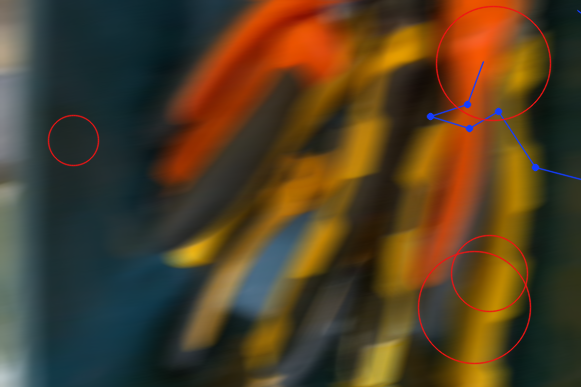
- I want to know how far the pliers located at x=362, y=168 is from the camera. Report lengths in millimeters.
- Estimated at 102 mm.
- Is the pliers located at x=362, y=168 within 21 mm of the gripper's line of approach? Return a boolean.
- False
